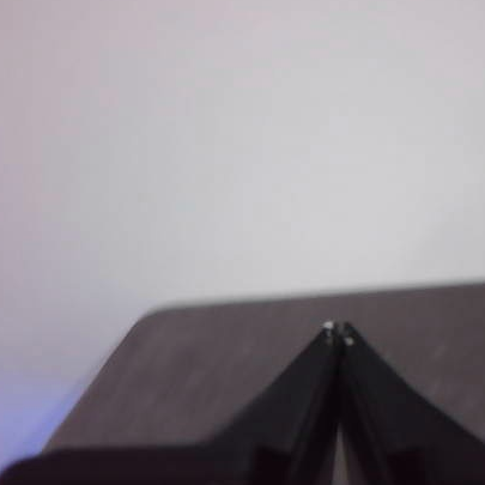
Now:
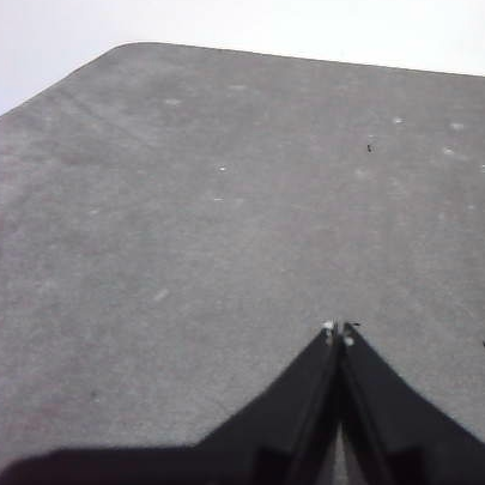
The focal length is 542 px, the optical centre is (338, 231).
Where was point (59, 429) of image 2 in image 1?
out of view
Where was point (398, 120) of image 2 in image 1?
hidden
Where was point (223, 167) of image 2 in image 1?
hidden
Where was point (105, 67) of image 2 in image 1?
[129, 354]
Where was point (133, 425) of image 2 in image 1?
out of view
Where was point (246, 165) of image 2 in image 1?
hidden
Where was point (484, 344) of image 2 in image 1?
out of view
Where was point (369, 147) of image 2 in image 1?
hidden
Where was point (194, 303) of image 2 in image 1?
out of view
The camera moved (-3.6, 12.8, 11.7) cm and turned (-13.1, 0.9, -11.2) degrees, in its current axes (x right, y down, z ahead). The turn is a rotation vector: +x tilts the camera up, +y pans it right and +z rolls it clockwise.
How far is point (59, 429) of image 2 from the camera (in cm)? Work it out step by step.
Match in image 1: out of view, so can't triangulate
Depth by eye ≈ 23.4 cm
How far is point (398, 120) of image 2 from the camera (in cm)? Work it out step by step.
Match in image 1: hidden, so can't triangulate
Depth by eye ≈ 57.4 cm
